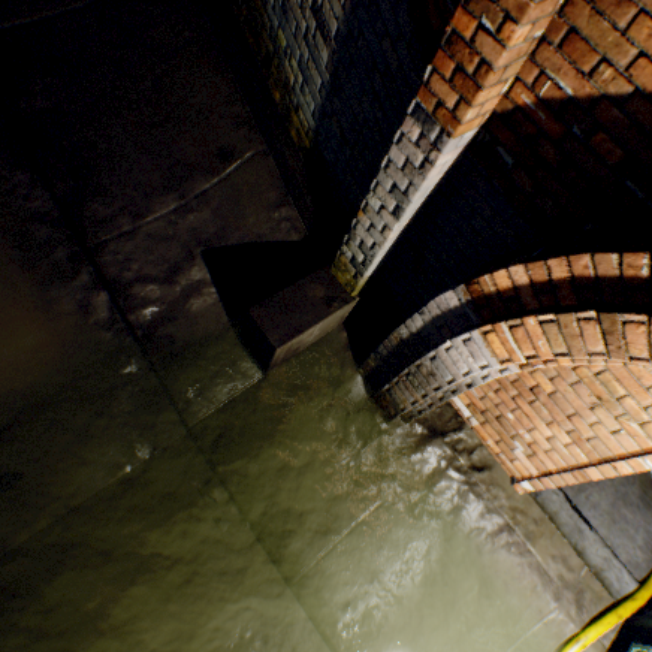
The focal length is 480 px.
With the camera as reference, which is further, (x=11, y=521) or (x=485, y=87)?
(x=11, y=521)

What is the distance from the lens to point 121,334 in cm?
341

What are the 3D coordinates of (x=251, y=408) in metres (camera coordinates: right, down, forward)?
(-0.54, 0.61, 3.66)

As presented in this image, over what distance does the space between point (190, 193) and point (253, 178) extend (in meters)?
0.46

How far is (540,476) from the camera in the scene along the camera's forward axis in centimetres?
329

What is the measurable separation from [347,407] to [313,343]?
1.83 feet

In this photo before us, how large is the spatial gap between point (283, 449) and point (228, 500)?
0.51 m

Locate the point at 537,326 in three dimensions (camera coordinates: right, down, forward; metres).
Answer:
(0.91, 0.00, 2.01)

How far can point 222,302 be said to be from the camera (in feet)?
11.8

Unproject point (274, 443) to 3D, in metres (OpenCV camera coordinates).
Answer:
(-0.36, 0.85, 3.60)

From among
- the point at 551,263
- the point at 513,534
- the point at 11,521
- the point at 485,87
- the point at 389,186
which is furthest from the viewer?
the point at 513,534

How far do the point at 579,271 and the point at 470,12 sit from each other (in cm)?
104

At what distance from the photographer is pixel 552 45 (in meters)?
1.64

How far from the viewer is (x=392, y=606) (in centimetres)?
337

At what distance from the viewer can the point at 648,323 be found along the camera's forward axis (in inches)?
63.4

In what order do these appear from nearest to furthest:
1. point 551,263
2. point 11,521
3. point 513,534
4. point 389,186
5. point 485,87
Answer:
point 485,87 → point 551,263 → point 389,186 → point 11,521 → point 513,534

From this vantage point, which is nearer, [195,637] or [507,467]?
[195,637]

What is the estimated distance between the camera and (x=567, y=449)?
2.97 metres

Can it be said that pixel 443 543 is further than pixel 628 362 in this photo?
Yes

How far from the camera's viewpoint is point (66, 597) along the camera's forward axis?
3.10m

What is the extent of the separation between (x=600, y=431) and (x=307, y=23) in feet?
9.44

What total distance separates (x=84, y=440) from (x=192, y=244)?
1482mm

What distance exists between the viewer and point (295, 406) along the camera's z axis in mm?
3701
